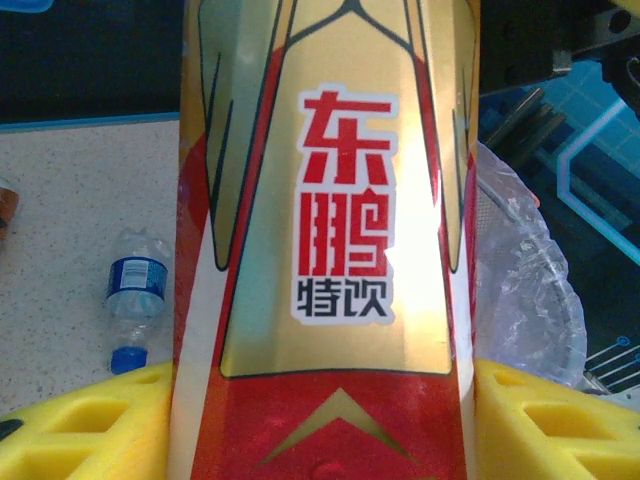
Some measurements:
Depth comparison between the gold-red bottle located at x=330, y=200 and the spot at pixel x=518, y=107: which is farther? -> spot at pixel x=518, y=107
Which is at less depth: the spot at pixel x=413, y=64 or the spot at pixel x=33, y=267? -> spot at pixel x=413, y=64
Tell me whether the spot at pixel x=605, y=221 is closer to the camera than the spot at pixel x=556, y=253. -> no
